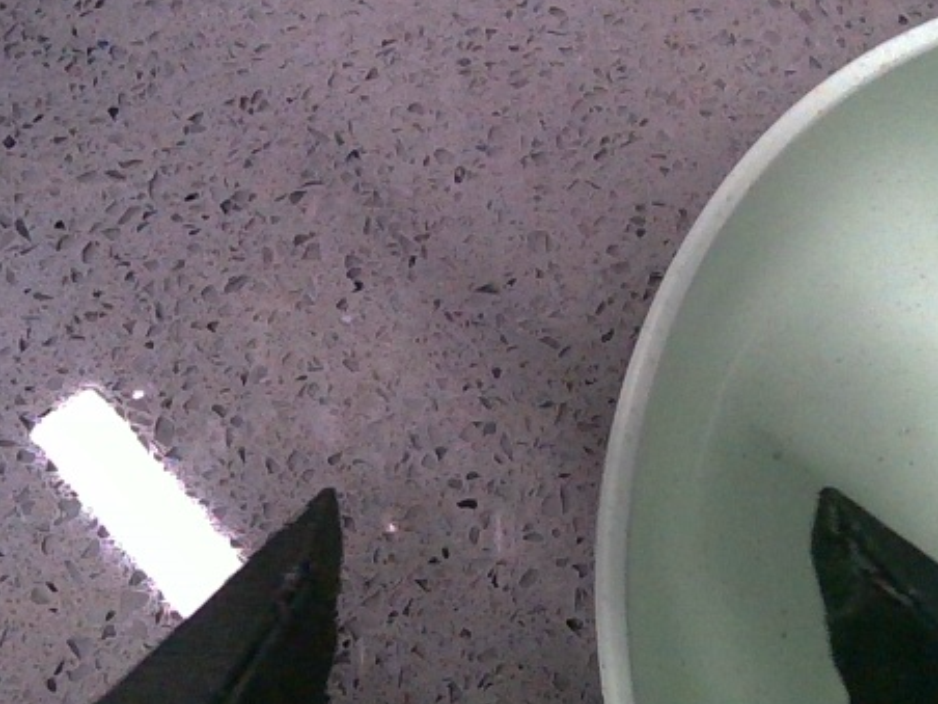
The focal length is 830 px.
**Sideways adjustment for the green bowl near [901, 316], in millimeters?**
57mm right

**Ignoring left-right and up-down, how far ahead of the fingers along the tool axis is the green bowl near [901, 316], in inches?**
Around 1.5in

